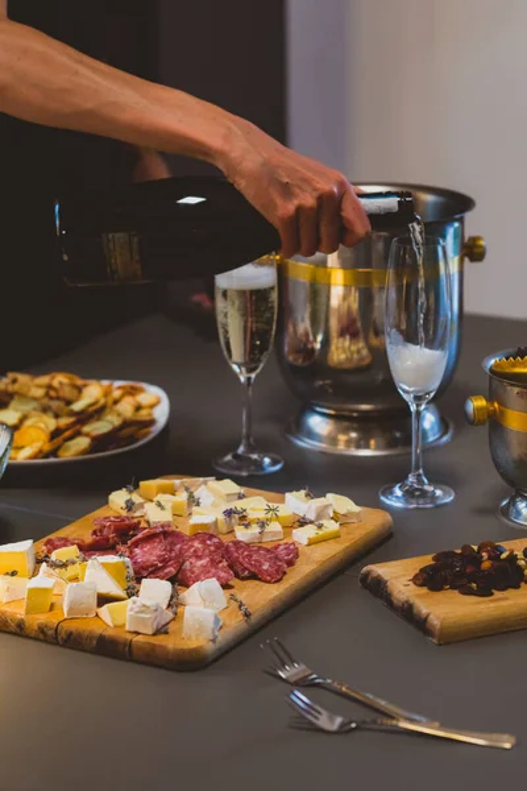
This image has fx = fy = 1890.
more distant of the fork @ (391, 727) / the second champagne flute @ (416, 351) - The second champagne flute.
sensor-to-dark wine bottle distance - 161 cm.
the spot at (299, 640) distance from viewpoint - 135 cm.
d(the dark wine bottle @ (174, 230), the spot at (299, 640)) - 42 cm.
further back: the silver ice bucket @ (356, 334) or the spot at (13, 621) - The silver ice bucket @ (356, 334).
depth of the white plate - 161 cm.
